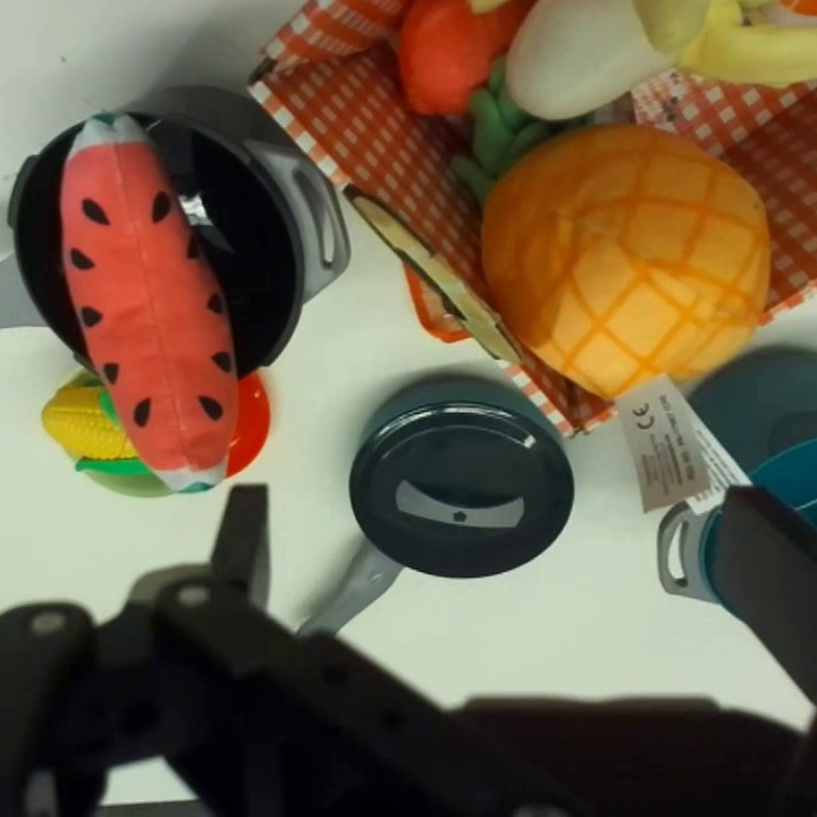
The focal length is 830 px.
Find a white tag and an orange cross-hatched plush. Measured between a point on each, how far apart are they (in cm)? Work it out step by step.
White tag: pixel (688, 469), depth ≈ 24.4 cm
Orange cross-hatched plush: pixel (626, 239), depth ≈ 24.7 cm
Offset across the image ≈ 7.0 cm
Depth offset = 24.7 - 24.4 = 0.3 cm
Straight-line distance = √(offset across the image² + depth offset²) = √(7.0² + 0.3²) = 7.0 cm
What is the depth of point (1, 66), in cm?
36.8
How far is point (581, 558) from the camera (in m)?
0.481
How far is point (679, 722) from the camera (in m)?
0.094
